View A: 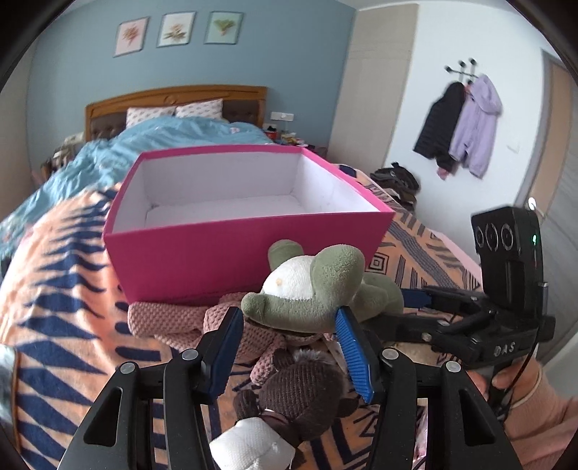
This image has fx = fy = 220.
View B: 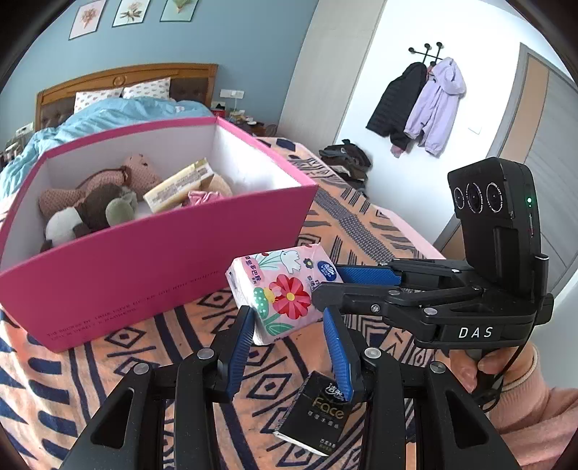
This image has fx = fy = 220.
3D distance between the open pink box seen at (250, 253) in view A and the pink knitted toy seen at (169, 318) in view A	89 millimetres
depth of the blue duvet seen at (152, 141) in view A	1079 millimetres
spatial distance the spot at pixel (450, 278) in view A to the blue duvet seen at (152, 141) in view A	1503 millimetres
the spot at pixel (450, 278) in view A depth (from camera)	335 millimetres
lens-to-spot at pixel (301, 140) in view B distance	2039 millimetres
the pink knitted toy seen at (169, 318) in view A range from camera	159 millimetres
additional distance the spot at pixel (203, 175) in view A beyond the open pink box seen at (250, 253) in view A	166 millimetres
